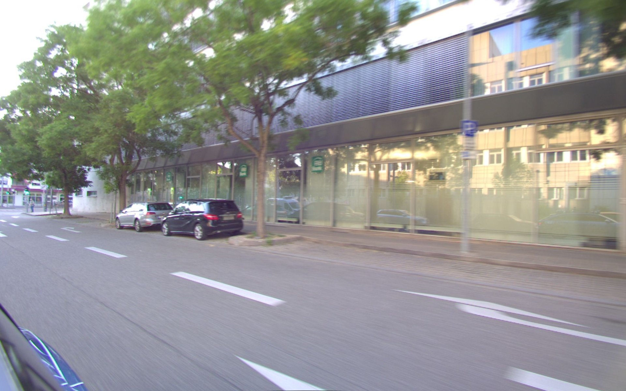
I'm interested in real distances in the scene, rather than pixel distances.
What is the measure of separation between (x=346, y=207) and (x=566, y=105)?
8.01 meters

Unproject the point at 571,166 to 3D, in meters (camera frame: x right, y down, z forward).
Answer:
(7.30, -0.74, 9.02)

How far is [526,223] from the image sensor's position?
953 cm

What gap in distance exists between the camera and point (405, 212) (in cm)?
1191

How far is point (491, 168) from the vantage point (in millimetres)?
10385

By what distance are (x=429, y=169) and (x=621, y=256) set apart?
9.75m

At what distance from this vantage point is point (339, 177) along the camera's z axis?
14331 millimetres

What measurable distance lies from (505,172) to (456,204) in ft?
5.60

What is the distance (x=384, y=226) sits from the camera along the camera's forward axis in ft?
42.1

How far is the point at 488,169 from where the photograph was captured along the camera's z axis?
1045 cm

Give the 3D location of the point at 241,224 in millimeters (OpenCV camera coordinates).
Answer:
(-2651, 1137, 12842)

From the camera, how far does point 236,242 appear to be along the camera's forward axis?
1054 cm

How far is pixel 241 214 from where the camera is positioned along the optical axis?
1310 centimetres

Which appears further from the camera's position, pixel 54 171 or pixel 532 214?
pixel 54 171

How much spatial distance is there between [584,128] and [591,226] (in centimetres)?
279

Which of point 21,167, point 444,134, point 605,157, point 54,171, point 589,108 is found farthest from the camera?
point 54,171

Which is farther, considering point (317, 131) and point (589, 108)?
point (317, 131)

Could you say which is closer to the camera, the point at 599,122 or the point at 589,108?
the point at 589,108

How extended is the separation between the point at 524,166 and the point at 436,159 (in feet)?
20.0

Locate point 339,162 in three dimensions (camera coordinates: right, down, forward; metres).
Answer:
(1.39, -1.37, 14.38)

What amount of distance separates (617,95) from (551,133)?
1.72 m

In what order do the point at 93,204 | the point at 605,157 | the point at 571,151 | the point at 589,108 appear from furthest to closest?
the point at 93,204 → the point at 605,157 → the point at 571,151 → the point at 589,108

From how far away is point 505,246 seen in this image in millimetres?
9661
